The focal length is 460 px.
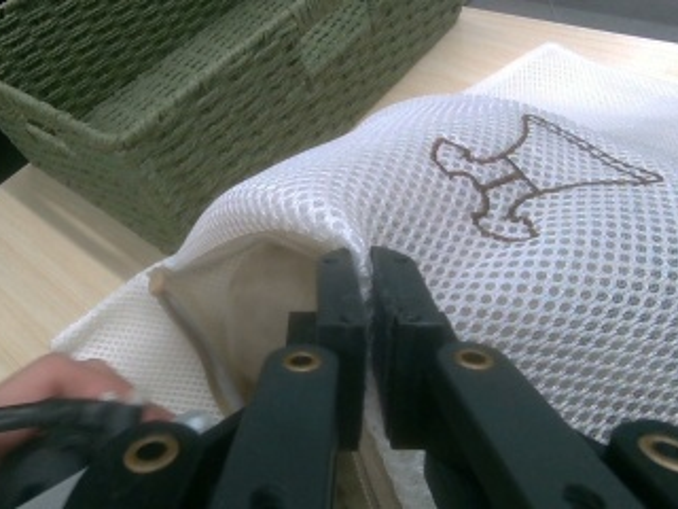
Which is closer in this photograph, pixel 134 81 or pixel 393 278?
pixel 393 278

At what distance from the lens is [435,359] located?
0.239ft

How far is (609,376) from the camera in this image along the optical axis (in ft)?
0.428

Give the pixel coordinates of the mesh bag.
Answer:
(462, 244)

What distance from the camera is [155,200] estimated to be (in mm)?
269

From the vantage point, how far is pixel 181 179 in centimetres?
27.4

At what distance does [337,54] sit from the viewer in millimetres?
342

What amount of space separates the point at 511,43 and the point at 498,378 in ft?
1.484

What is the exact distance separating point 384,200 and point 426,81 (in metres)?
0.317

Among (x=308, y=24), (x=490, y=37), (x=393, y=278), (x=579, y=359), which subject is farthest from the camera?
(x=490, y=37)

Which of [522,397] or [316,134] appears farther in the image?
[316,134]

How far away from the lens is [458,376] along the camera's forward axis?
6.7 cm

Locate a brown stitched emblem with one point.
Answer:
[526,177]

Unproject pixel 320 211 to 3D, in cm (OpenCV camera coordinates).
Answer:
(-0.5, -1.1, 11.5)

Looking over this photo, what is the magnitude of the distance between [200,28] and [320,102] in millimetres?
251

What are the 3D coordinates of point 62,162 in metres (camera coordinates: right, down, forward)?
(-0.207, -0.069, 0.334)

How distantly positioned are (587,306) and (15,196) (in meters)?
0.454

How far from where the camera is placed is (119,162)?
250mm

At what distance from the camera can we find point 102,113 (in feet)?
1.448
